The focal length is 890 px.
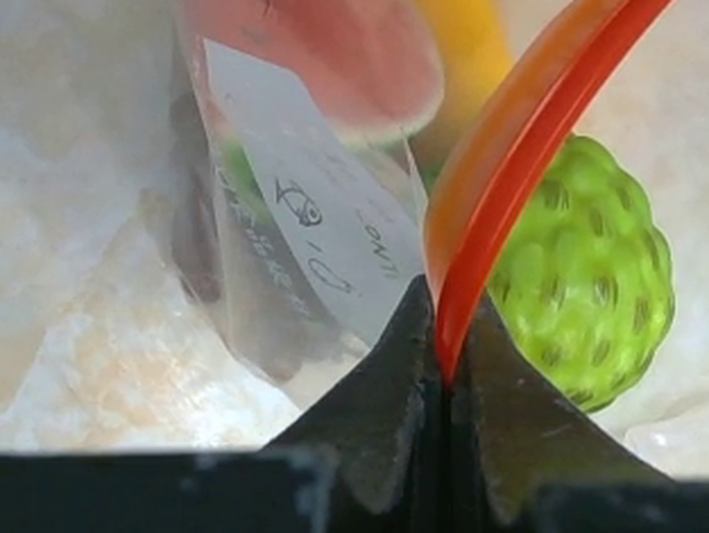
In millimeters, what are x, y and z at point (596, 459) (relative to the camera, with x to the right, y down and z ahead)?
(10, 7, 35)

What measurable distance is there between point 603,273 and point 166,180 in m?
0.19

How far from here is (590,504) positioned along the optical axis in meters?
0.03

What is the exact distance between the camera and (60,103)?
32.3cm

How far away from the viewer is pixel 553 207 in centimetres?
19.2

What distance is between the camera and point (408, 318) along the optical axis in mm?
126

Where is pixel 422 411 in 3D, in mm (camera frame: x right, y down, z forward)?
(7, 15, 93)

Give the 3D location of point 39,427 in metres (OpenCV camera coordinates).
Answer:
(-0.111, 0.056, 0.334)

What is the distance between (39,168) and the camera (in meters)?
0.32

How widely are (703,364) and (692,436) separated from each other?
3.6 centimetres

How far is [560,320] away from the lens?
0.20m

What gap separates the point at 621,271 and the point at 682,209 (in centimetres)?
23.6

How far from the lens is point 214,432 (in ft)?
1.16

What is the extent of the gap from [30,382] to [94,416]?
2.5 centimetres

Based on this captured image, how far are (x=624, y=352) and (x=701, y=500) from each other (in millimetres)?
182

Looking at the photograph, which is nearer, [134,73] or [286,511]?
[286,511]

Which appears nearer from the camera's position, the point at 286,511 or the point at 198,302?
the point at 286,511

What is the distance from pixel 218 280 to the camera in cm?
34.8

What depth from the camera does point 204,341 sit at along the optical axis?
349mm

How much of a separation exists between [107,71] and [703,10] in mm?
273
